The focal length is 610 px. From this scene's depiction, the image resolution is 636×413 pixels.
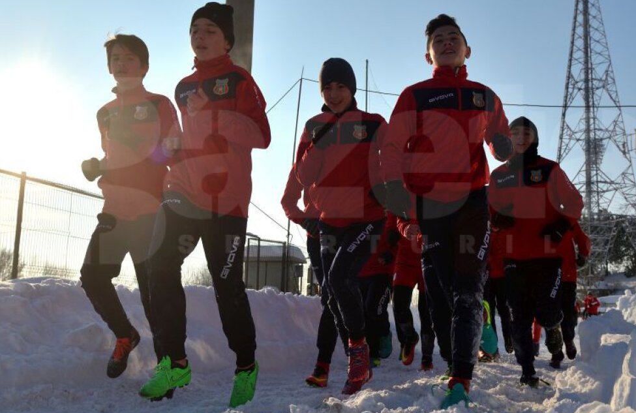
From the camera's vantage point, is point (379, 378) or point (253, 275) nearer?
point (379, 378)

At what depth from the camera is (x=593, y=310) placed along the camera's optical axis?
1548 centimetres

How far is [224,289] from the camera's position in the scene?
3556mm

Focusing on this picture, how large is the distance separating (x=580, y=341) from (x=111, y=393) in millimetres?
3096

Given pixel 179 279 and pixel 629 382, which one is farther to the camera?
pixel 179 279

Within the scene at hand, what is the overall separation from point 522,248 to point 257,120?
2.46 m

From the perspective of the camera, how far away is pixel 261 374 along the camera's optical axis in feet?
16.9

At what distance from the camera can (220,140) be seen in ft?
11.8

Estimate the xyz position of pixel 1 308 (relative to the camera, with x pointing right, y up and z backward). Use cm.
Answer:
(-210, -67, -415)

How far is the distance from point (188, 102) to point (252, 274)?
10.3 metres

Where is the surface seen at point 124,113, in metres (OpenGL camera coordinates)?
(-1.33, 0.64, -4.23)

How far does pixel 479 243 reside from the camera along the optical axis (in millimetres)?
3471

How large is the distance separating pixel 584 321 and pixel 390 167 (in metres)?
1.88

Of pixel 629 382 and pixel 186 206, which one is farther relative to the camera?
pixel 186 206

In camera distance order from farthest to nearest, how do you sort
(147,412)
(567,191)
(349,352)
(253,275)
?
(253,275) > (567,191) > (349,352) > (147,412)

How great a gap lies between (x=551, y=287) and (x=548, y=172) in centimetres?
99

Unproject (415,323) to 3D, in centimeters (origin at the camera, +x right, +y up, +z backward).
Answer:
(158, -188, -984)

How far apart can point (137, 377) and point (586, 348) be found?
3029 millimetres

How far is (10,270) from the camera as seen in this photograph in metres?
7.53

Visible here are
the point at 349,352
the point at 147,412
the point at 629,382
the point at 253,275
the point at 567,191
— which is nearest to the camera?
the point at 629,382

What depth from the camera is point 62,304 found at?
15.1 feet

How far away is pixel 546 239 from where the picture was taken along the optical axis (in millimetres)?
4767

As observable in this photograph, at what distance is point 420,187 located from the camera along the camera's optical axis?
366 cm
